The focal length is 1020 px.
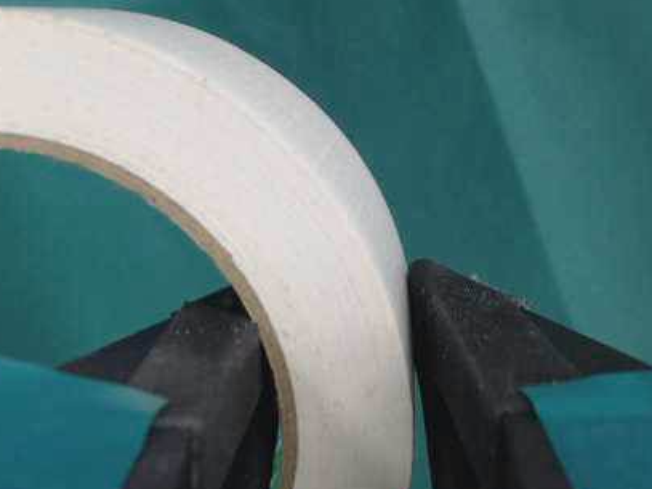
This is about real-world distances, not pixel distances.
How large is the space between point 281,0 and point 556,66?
8.5 cm

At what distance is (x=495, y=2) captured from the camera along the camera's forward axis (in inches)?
11.86

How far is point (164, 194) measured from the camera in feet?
0.393

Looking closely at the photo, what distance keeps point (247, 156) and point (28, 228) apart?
220 millimetres

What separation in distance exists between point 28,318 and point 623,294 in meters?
0.183

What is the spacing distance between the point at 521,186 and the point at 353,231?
19.2 centimetres

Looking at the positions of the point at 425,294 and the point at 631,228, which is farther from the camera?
the point at 631,228

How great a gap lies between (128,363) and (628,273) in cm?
22.4

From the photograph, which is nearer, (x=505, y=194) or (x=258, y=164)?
(x=258, y=164)

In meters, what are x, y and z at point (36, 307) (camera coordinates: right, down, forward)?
(-0.092, 0.020, 0.322)

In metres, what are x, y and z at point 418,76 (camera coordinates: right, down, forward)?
(0.028, -0.050, 0.306)

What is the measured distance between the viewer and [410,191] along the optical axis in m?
0.303

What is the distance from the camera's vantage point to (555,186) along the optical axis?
0.301m

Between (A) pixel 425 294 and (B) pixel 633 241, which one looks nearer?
(A) pixel 425 294

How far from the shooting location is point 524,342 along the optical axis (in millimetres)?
109

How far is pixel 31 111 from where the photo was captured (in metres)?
0.117

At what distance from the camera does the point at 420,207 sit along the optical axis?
304 mm

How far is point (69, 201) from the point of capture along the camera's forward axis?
1.043ft

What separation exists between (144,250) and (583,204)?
5.25 inches

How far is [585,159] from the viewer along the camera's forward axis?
300 millimetres

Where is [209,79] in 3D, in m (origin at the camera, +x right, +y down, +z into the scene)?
(-0.013, -0.019, 0.117)
